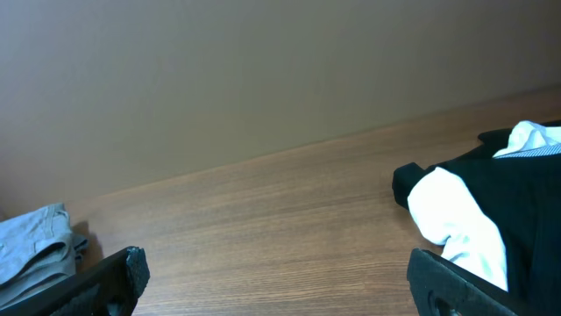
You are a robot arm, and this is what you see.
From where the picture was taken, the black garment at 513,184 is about 320 millimetres away.
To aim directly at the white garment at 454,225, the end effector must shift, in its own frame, down.
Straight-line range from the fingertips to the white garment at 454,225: 261 millimetres.
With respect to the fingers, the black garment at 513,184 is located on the right.
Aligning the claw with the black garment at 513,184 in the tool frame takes 266 millimetres right and 91 millimetres down.
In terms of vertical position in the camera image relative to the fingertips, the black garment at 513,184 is further up.
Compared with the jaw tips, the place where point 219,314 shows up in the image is lower.
